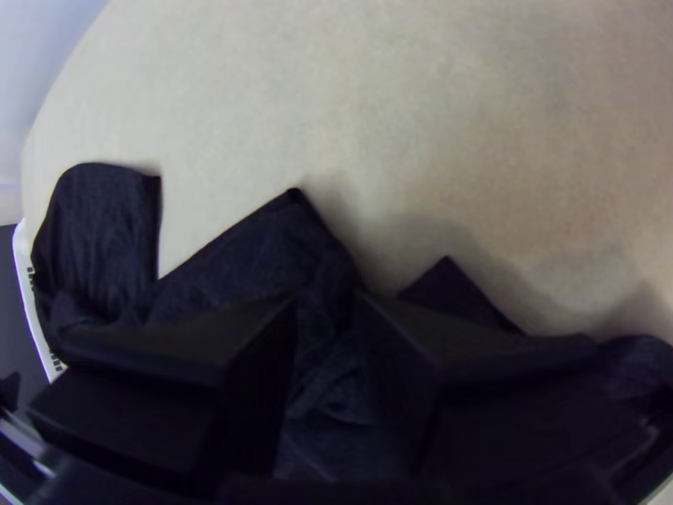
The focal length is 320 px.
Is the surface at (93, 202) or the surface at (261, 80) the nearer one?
surface at (261, 80)
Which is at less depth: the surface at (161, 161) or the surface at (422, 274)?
surface at (422, 274)
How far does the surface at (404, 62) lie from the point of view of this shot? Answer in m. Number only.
0.106
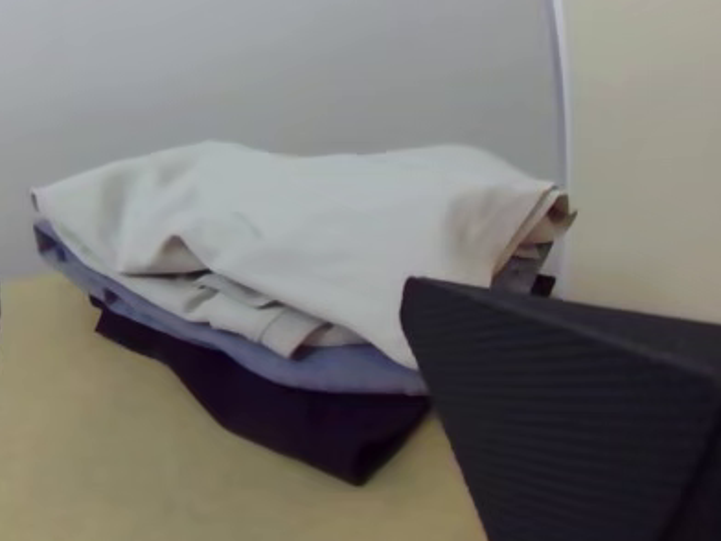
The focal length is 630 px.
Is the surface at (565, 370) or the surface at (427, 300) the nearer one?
surface at (565, 370)
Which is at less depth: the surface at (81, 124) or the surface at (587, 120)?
surface at (81, 124)
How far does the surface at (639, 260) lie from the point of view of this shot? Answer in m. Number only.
0.782
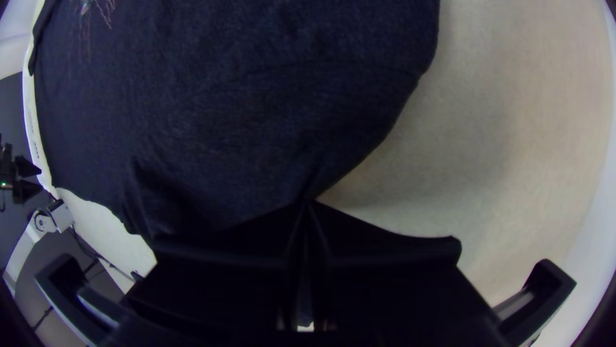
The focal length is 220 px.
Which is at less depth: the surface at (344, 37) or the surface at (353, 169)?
surface at (344, 37)
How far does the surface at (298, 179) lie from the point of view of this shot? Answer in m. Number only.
0.103
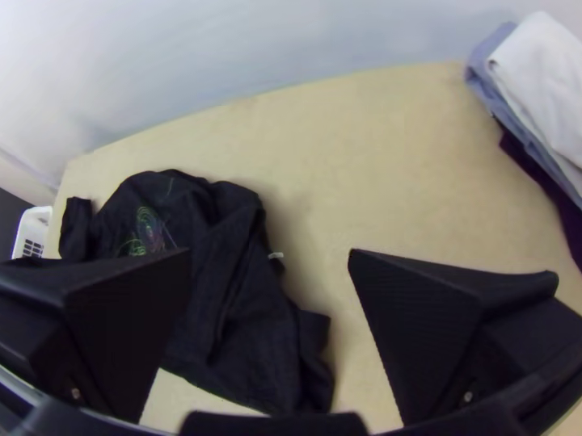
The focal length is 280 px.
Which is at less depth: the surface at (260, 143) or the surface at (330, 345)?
surface at (330, 345)
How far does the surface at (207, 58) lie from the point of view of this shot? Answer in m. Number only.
0.390
